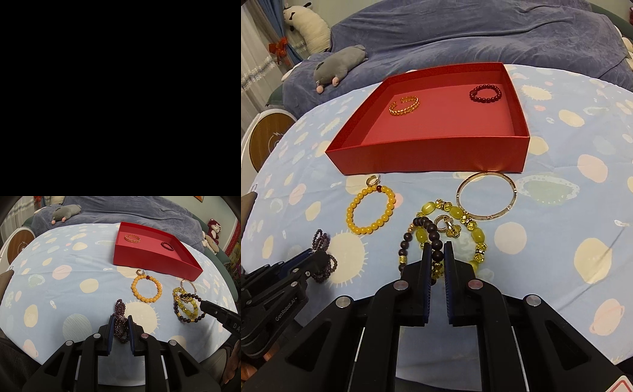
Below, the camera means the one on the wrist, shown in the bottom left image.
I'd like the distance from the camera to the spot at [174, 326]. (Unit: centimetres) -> Approximately 13.6 cm.
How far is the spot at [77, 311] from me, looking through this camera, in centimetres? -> Approximately 13.0 cm.
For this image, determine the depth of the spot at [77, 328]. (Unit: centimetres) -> Approximately 11.6 cm.
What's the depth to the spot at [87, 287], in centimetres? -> Approximately 15.7 cm.
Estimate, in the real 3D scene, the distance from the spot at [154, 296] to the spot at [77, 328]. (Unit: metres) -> Approximately 0.144 m.
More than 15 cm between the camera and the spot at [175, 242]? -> Yes.
